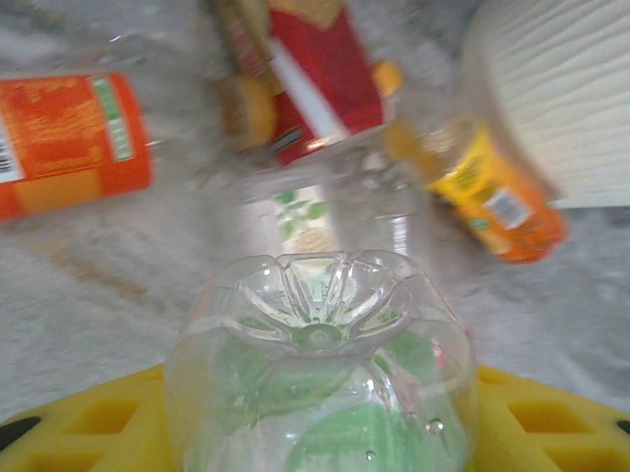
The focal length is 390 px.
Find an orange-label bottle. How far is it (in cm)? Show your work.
Location: (69, 144)
Edge pixels: (69, 75), (77, 203)
Apparent span = √((77 − 69)² + (203 − 75)²) = 128 px
True span ≈ 5.3 cm
Depth = focal length × true span ÷ apparent span = 390 × 5.3 ÷ 128 = 16.1 cm
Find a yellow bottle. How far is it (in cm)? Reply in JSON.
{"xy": [492, 197], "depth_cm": 28.0}
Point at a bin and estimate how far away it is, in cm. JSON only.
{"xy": [562, 99], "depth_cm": 26.6}
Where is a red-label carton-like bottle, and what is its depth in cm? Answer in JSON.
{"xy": [325, 69], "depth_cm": 20.2}
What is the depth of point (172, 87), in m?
0.23
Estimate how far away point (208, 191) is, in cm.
23.4
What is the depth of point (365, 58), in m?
0.22
